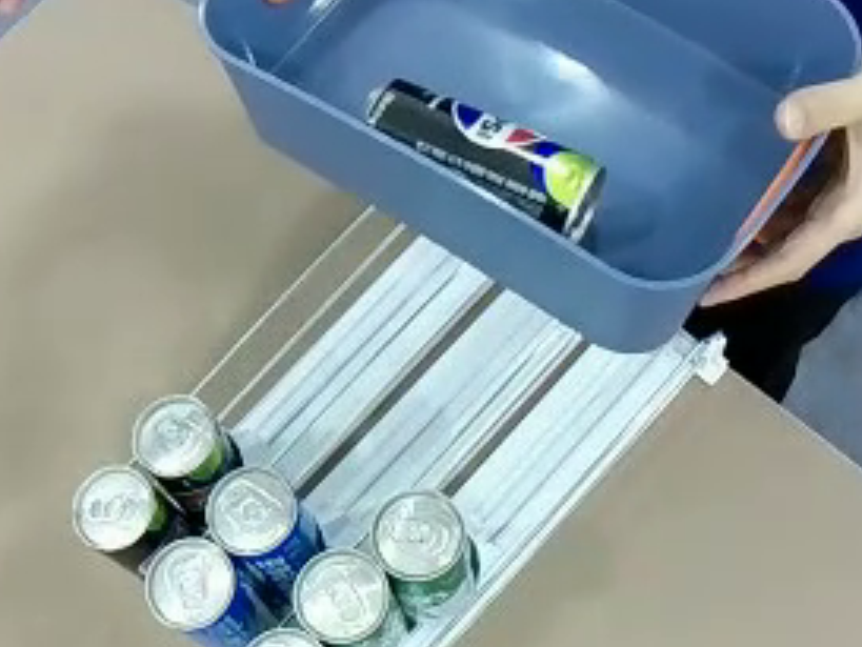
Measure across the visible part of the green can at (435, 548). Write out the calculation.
Real span ~ 4.7 cm
Opposite edges: (385, 574), (464, 534)
Span in the image = sqrt((464 - 385)**2 + (574 - 534)**2) = 89 px
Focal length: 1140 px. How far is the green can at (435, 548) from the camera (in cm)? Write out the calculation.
Depth = focal length * real span / span in the image = 1140 * 4.7 / 89 = 60.2 cm
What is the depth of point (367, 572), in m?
0.603
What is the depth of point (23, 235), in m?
0.880
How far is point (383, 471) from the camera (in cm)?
76.4
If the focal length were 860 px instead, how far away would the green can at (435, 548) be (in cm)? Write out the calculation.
Depth = focal length * real span / span in the image = 860 * 4.7 / 89 = 45.4 cm
